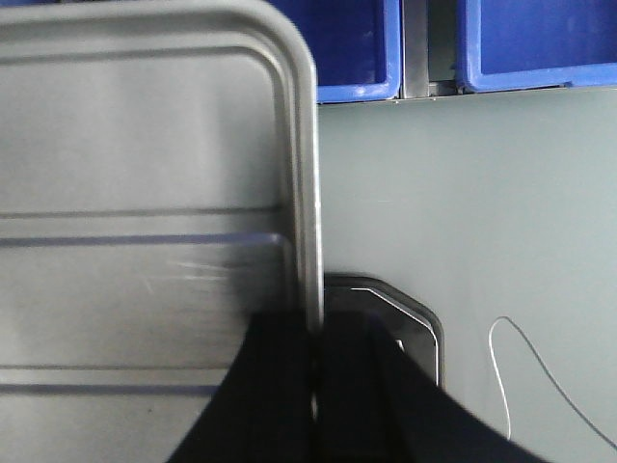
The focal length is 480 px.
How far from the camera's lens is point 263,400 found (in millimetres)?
87

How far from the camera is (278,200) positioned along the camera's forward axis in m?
0.123

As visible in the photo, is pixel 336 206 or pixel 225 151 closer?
pixel 225 151

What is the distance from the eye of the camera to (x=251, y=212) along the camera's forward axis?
0.405ft

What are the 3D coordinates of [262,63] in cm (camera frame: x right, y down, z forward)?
(-1.1, -3.7, 11.6)

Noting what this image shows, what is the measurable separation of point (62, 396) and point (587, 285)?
102.7cm

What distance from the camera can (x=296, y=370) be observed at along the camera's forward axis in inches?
3.73

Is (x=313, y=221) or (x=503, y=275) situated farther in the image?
(x=503, y=275)

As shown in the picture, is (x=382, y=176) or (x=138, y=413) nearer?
(x=138, y=413)

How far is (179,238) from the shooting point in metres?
0.129

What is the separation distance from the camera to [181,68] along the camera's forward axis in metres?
0.116

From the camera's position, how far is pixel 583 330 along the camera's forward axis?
0.969 meters

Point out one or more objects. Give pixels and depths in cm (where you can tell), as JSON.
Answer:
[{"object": "thin white wire", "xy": [547, 371]}, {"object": "tray", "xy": [146, 193], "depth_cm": 12.4}]

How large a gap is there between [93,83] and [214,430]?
87 millimetres

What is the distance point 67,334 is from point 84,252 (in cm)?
2.7

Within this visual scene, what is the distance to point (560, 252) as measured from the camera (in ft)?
3.127

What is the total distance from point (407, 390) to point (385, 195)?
906 millimetres

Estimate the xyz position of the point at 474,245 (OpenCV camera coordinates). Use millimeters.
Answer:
(337, 61, 962)
